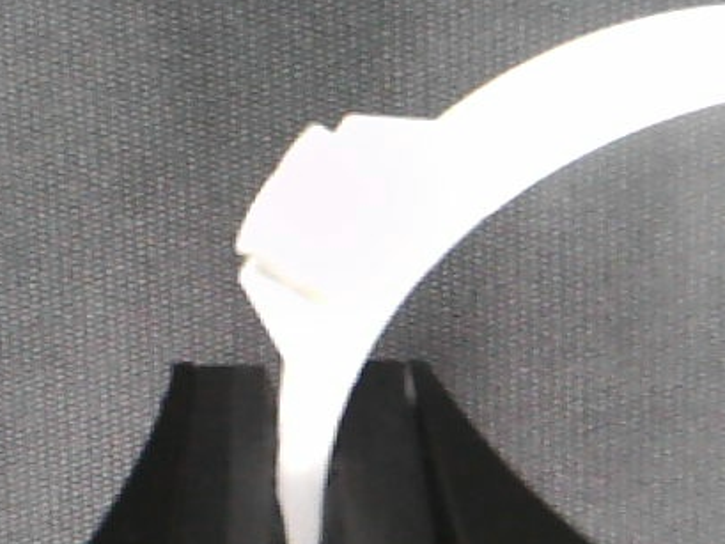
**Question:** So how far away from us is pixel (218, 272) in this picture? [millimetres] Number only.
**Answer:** 185

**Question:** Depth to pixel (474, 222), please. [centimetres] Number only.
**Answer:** 10.1

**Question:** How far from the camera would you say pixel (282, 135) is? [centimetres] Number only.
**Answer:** 18.1

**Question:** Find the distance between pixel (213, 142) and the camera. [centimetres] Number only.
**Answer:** 18.0

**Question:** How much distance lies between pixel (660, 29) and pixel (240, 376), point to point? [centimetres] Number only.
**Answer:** 6.9

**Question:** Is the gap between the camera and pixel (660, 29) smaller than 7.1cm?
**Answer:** no

